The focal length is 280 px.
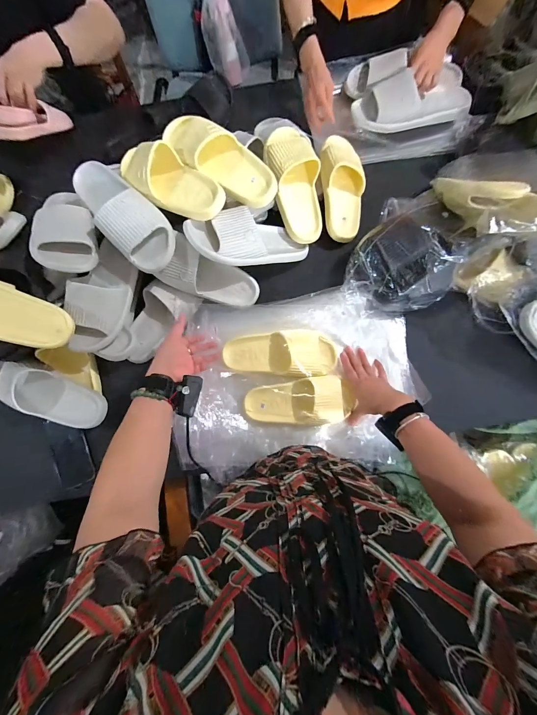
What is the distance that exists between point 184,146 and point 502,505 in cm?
79.8

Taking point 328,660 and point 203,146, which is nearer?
point 328,660

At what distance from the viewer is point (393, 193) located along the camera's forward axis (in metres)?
0.745

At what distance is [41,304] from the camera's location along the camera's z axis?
20.85 inches

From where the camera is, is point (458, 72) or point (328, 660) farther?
point (458, 72)

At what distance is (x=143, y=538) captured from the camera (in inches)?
11.36

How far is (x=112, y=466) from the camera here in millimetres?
380

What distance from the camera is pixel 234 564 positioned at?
0.239m

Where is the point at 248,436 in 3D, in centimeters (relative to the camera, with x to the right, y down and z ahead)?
(-4.3, 16.6, 59.8)

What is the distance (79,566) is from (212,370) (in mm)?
375

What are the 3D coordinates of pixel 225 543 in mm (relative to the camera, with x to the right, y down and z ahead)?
(-40, 174, 267)

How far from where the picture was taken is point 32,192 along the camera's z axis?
0.793 metres

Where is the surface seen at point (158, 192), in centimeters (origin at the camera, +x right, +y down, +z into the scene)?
(-22.0, -33.1, 57.2)

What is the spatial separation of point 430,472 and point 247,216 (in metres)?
0.562

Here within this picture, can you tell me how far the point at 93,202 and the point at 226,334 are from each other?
372mm

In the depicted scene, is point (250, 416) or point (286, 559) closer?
point (286, 559)

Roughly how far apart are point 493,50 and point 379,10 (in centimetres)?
30.0

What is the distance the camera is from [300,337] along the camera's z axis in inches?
23.28

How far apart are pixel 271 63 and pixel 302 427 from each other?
1.477 meters

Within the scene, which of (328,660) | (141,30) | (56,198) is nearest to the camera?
(328,660)

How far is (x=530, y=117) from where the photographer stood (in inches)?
23.83

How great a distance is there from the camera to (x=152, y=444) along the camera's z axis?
425 millimetres

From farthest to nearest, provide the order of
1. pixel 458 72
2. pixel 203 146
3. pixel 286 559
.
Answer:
pixel 458 72
pixel 203 146
pixel 286 559
